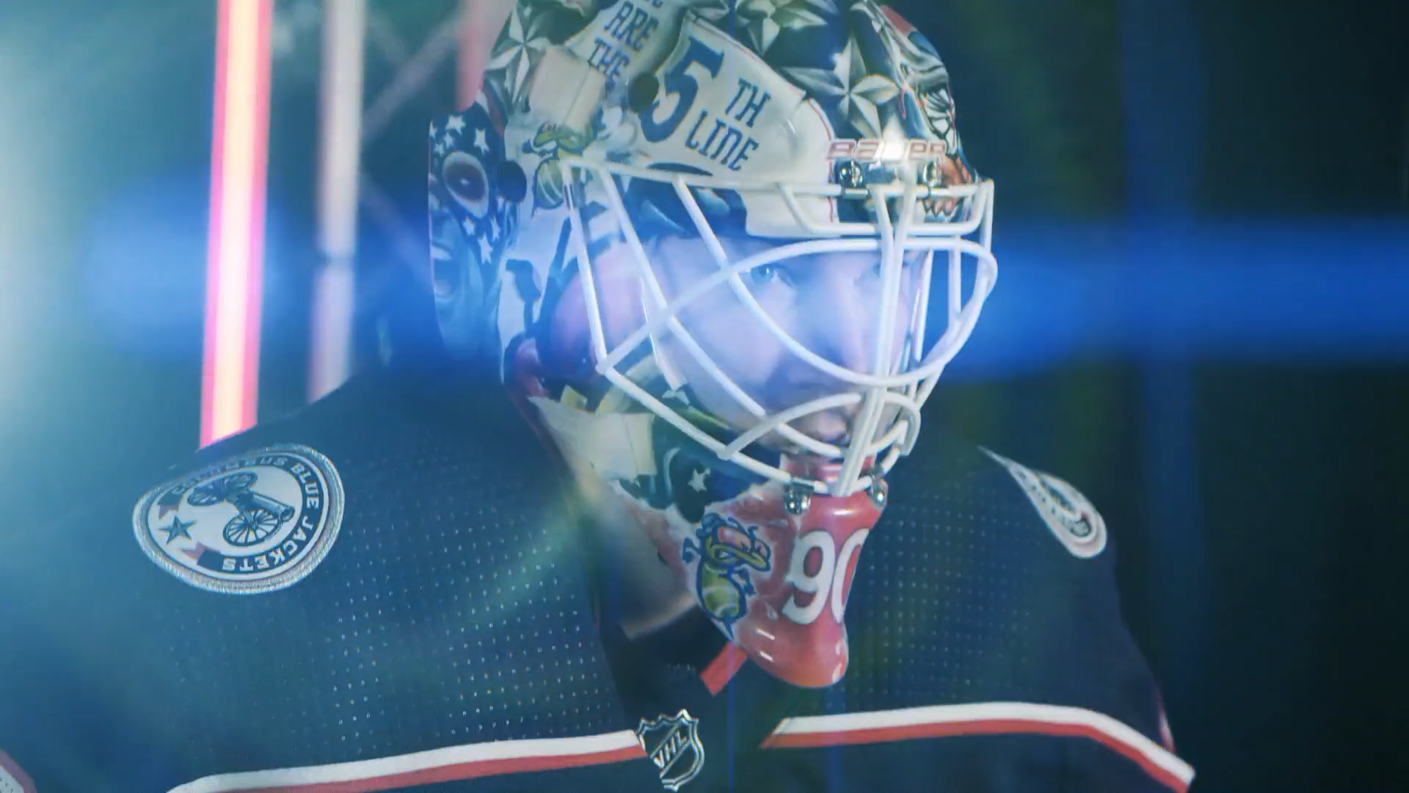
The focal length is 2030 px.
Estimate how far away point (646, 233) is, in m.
1.051
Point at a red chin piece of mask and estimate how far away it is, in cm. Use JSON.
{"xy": [778, 573], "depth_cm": 107.2}
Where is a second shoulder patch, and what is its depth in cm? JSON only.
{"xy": [1060, 508], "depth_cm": 129.5}
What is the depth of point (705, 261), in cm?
104.8
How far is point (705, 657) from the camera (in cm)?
115.8
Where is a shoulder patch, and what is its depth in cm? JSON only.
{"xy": [244, 521], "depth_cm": 107.9}
